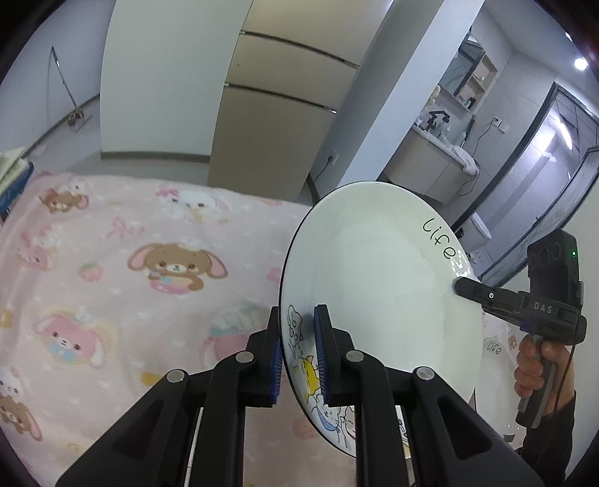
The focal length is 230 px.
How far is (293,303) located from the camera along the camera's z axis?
11.2 centimetres

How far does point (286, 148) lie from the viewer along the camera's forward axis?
1039mm

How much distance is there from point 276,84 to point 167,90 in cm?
84.8

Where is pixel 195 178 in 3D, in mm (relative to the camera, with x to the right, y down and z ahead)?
(-699, -500, 1377)

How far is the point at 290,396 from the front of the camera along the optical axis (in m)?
0.160

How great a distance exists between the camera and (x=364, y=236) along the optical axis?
16.5 cm

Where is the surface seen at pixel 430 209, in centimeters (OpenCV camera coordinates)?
(11.9, -3.9, 18.2)

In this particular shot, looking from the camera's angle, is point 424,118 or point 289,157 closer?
point 289,157

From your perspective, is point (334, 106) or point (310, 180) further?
point (310, 180)

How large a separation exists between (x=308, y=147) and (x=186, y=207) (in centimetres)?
95.0

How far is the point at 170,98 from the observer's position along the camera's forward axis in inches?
41.85

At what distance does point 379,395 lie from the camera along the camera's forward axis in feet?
0.185

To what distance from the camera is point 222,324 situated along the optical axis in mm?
180

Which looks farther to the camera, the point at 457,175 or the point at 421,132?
the point at 457,175

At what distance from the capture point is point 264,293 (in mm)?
214

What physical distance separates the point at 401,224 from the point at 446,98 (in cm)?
196.9

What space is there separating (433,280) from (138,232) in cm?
30.1
